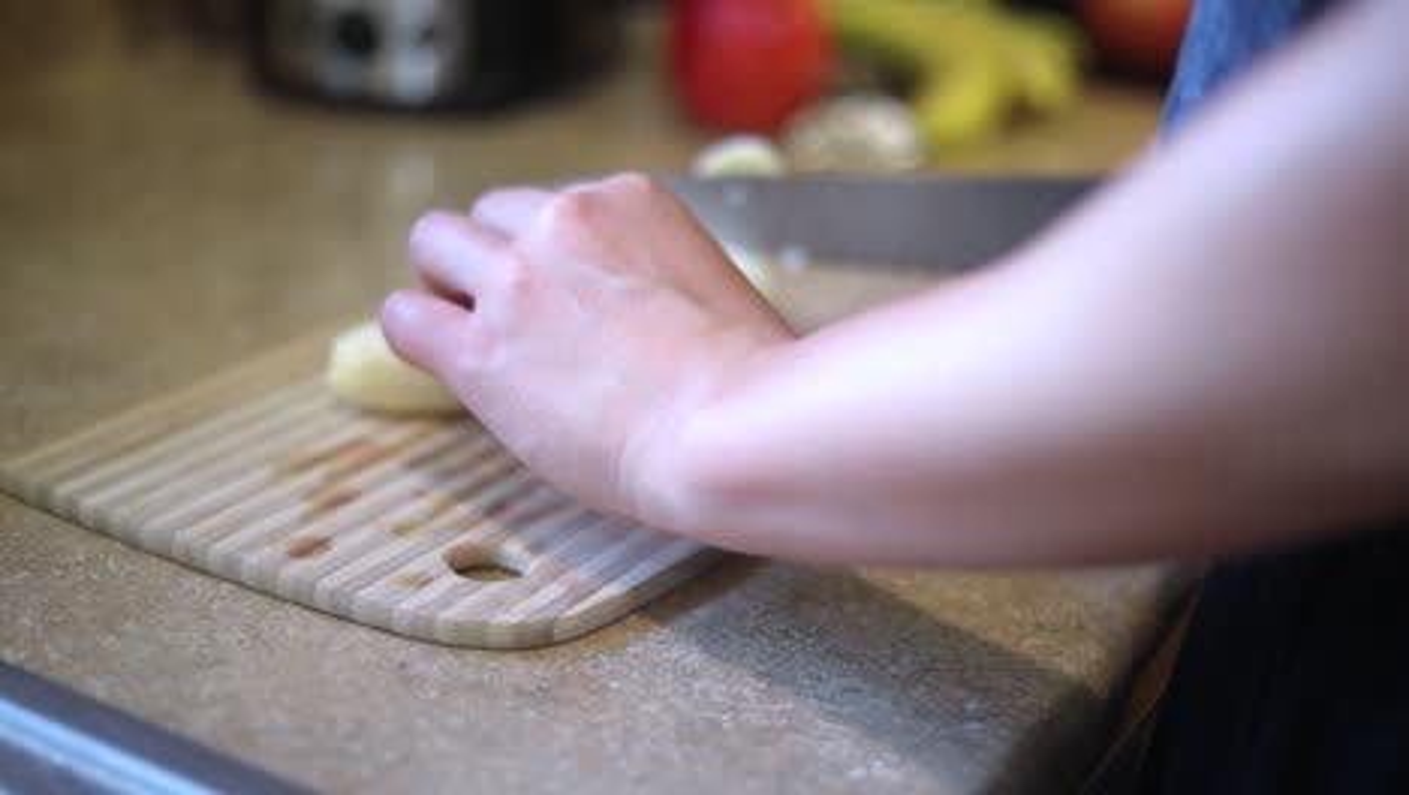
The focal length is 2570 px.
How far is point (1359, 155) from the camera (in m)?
0.458
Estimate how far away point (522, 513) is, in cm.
65.7
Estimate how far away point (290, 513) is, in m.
0.651
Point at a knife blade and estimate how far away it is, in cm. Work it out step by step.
Location: (880, 215)
Edges: (663, 182), (1085, 194)
Size in pixels = sqrt((1085 - 663)^2 + (194 - 182)^2) = 422 px
Real size ≈ 14.0 cm
Distance = focal length * real size / size in pixels = 2570 * 14.0 / 422 = 85.3 cm
